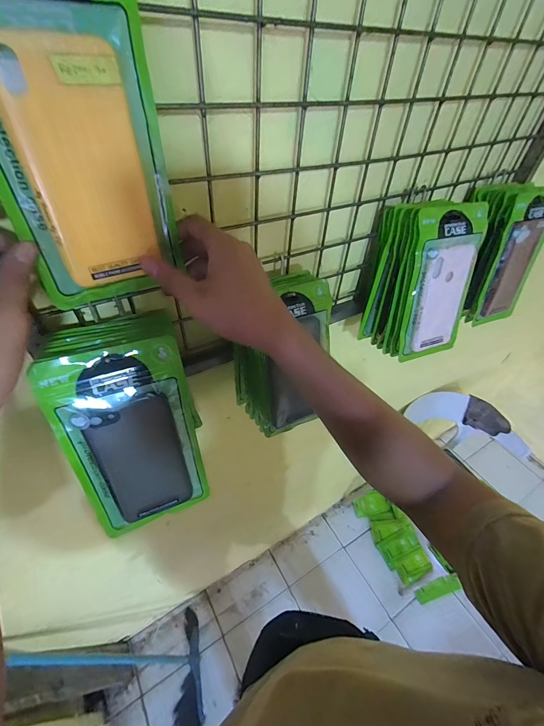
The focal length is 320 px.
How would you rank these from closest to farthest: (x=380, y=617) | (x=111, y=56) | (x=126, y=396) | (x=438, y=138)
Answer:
(x=111, y=56) → (x=126, y=396) → (x=438, y=138) → (x=380, y=617)

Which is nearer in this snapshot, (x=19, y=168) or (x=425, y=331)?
(x=19, y=168)

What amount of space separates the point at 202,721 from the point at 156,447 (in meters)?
1.280

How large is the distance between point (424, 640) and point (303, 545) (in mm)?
545

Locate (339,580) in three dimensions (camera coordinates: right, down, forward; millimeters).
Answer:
(287, 928, 1348)

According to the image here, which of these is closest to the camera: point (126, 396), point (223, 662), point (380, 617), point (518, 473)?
point (126, 396)

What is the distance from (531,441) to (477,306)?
74.45 inches

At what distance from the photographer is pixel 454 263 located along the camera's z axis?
1.355 feet

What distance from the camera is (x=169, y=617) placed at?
123.2 cm

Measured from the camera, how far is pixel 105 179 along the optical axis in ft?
0.742

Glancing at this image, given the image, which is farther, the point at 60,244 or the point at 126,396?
the point at 126,396

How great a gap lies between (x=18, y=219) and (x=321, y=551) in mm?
1571

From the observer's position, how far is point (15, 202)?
8.30 inches

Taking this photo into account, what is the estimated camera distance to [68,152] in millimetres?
208

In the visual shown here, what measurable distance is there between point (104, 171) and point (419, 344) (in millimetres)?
430

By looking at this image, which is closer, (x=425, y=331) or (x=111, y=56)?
(x=111, y=56)

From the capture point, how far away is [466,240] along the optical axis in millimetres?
401

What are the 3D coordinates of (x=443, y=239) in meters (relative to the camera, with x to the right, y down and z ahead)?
(0.213, -0.154, 0.392)

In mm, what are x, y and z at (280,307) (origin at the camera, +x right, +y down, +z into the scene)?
(7, -46, 266)

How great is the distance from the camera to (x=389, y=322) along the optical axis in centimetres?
47.5

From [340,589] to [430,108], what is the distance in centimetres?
158.1

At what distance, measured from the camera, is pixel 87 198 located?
22.7 cm

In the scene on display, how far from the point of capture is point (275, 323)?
0.257m
